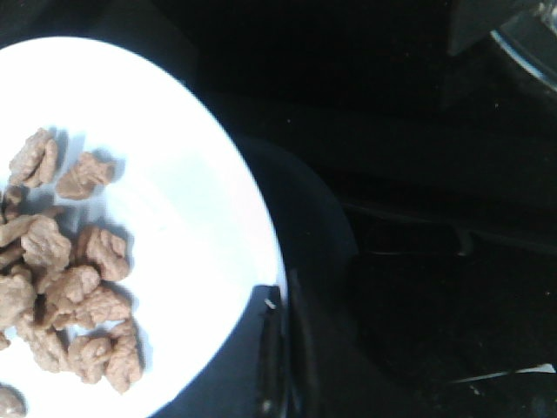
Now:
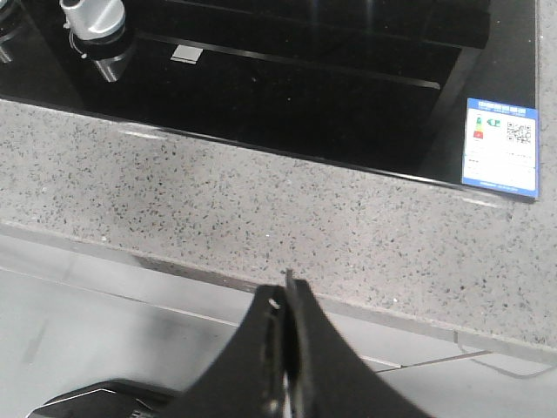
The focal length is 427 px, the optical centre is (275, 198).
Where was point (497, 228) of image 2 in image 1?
out of view
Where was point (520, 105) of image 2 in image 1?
out of view
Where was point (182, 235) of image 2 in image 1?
out of view
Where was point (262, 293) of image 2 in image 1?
on the gripper
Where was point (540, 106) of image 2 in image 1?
out of view
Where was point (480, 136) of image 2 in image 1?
out of view
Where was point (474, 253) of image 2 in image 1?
out of view
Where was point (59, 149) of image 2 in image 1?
out of view
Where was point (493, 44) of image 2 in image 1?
out of view
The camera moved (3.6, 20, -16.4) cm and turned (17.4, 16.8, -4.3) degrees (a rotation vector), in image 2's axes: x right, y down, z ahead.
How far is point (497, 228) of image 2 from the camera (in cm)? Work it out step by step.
In image 1: out of view, so can't triangulate
Depth ≈ 26.3 cm
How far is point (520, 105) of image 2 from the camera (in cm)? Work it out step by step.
In image 1: out of view, so can't triangulate
Depth ≈ 29.0 cm
